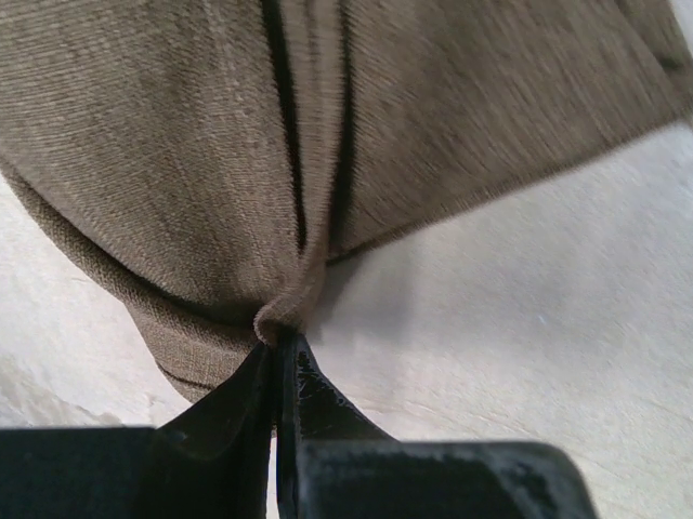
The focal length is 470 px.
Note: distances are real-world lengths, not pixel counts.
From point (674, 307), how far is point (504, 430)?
0.222ft

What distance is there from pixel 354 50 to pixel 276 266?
63 mm

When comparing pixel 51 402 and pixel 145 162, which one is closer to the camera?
pixel 145 162

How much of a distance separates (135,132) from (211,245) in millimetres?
38

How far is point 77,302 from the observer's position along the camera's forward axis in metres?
0.195

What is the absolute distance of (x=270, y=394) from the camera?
3.98 inches

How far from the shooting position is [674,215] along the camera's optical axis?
0.343 ft

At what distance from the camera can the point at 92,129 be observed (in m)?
0.119

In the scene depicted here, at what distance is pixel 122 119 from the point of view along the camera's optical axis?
117 mm

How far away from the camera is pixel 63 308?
7.94 inches

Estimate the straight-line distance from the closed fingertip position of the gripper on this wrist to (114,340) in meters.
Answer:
0.104

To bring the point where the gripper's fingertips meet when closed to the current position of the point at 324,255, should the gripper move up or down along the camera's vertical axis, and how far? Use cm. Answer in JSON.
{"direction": "up", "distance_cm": 2.7}

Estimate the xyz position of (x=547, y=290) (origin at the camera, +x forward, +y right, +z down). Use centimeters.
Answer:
(12.4, 5.1, 0.8)

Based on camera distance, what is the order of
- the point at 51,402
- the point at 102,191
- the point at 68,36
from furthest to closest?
the point at 51,402
the point at 102,191
the point at 68,36

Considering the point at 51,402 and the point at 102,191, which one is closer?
the point at 102,191

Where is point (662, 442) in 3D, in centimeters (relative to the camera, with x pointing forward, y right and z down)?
(14.2, 9.2, 5.4)

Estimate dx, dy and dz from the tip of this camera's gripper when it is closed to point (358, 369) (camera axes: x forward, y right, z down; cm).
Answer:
(1.7, 2.4, 1.2)

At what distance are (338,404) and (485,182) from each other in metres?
0.061

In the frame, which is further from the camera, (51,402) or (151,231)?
(51,402)

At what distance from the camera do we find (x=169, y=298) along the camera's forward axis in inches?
5.77

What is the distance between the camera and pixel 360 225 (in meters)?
0.125

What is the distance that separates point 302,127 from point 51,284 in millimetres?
150

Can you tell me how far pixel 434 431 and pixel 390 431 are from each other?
0.058 feet

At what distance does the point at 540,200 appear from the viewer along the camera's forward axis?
11.1 cm

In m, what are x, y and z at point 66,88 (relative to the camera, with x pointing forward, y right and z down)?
(0.113, -0.072, -0.044)

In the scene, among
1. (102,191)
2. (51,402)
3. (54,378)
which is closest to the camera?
(102,191)

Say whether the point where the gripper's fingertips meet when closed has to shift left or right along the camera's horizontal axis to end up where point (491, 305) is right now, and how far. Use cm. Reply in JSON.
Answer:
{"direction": "right", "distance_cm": 5.9}
